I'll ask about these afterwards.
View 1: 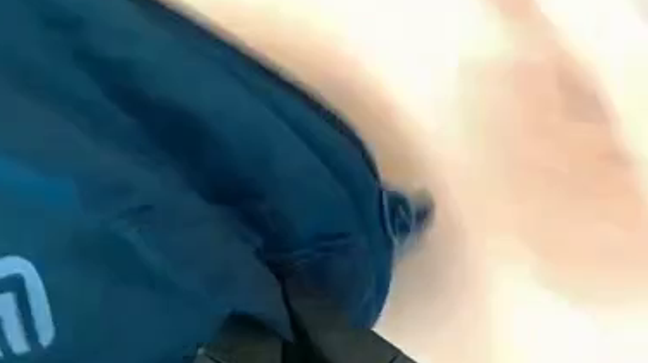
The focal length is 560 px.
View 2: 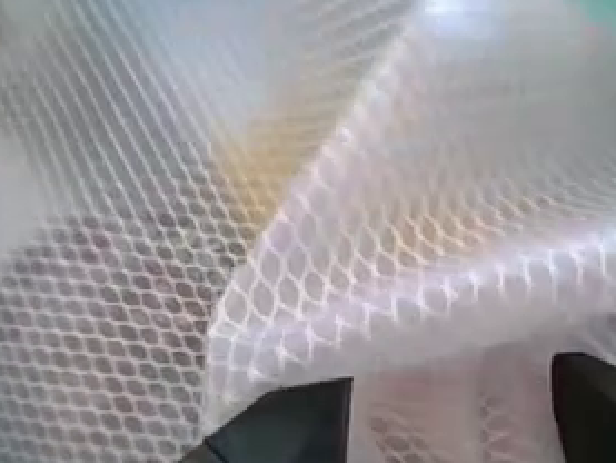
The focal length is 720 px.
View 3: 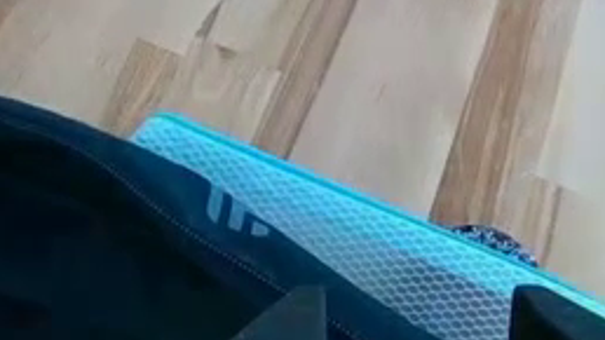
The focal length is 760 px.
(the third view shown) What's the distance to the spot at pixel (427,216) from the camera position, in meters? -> 0.351
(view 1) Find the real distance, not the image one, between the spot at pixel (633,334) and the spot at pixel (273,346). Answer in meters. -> 0.120
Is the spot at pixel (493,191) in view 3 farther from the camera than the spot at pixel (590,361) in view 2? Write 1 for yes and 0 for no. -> 1
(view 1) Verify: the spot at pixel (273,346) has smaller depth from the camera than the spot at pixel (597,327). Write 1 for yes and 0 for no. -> 1
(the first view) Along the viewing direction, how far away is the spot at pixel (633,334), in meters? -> 0.156
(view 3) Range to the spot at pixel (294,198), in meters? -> 0.249
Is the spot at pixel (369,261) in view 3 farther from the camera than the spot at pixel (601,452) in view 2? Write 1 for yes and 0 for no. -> 1
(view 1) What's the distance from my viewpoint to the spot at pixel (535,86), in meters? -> 0.155
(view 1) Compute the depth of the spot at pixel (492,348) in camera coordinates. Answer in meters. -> 0.166
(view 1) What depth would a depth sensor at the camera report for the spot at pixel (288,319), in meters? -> 0.086
